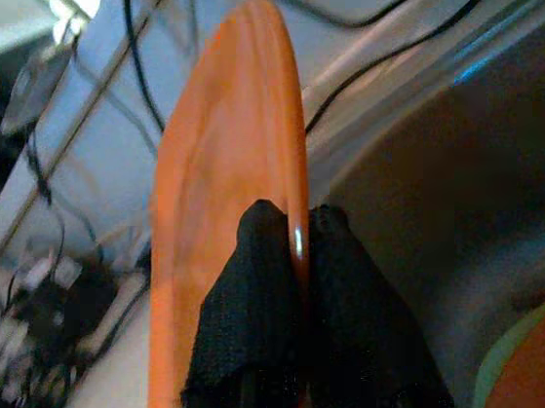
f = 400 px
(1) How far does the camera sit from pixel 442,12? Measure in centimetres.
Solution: It's roughly 31.0 centimetres from the lens.
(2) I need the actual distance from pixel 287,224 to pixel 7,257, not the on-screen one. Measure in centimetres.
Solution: I get 83.2 centimetres.
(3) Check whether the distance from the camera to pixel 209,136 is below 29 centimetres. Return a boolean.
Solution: true
